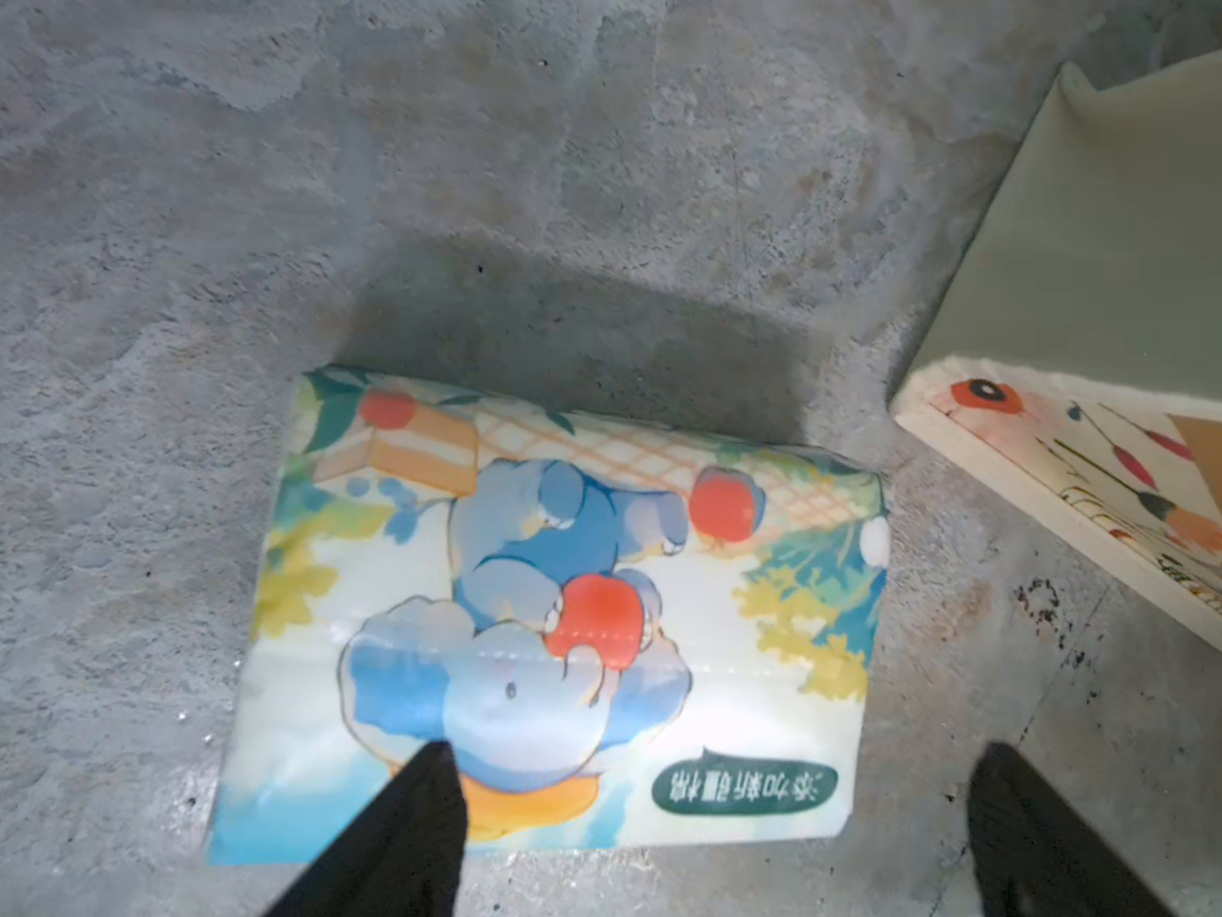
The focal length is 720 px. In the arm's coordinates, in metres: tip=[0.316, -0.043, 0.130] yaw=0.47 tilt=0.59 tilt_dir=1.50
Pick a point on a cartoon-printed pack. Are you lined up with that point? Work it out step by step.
Cartoon-printed pack: at (591, 596)
Where the gripper would land: (622, 616)
Gap right in the picture ≈ -0.007 m
Gap up in the picture ≈ 0.005 m
Picture right, in the arm's axes = (cos(yaw), sin(yaw)) = (cos(0.47), sin(0.47)) = (0.892, 0.453)
Picture up, in the arm's axes = (-sin(yaw), cos(yaw)) = (-0.453, 0.892)
Move = gap right × picture right + gap up × picture up = -0.007 × (0.892, 0.453) + 0.005 × (-0.453, 0.892) = (-0.009, 0.001) m
Target = tip + move = (0.316, -0.043) + (-0.009, 0.001) = (0.307, -0.042) m
Length of the move = √((-0.009)² + 0.001²) = 0.009 m
Lined up (within 0.02 m)? 0.009 < 0.02, so yes
